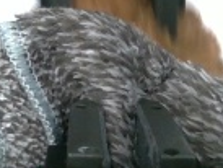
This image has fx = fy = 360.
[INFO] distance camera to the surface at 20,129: 3.7 in.
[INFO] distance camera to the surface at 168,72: 4.9 in.
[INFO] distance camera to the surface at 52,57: 4.1 in.
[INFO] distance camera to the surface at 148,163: 3.2 in.
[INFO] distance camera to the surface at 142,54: 4.8 in.
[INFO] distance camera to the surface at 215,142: 3.8 in.
